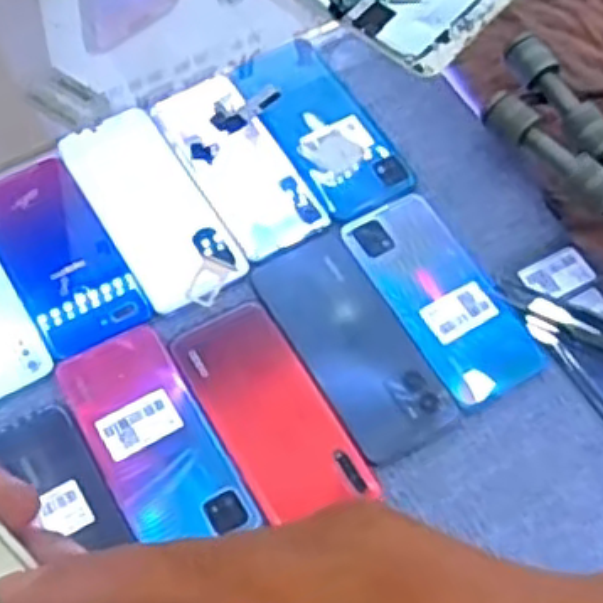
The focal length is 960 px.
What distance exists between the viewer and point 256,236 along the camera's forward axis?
692mm

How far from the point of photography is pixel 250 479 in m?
0.61

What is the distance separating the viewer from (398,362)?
2.168 ft

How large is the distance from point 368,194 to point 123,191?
0.18 metres

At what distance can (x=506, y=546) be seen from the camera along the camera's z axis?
0.62m

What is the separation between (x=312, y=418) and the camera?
63.4cm

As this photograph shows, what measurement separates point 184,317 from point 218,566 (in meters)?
0.44

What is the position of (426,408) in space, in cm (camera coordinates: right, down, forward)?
(8.3, 7.1, 64.6)

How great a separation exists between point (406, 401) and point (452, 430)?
0.04 m

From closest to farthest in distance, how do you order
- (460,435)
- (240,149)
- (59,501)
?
(59,501), (460,435), (240,149)

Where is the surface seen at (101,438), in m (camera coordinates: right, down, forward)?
(-0.127, 0.088, 0.610)

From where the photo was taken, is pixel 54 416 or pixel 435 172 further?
pixel 435 172

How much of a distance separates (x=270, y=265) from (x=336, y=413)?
11.8 centimetres

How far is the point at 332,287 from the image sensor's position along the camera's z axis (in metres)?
0.69

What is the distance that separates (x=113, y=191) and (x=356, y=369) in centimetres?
21.8

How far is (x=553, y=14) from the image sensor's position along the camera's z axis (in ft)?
2.21

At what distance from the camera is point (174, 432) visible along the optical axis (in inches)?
24.43

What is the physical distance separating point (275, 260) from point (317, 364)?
0.278 feet

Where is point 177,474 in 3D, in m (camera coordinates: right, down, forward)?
(-0.079, 0.109, 0.610)

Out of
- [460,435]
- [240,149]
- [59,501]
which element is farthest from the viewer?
[240,149]

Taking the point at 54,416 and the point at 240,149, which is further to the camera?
the point at 240,149

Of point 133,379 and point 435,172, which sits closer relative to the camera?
point 133,379

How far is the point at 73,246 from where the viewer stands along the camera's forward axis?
2.208 ft
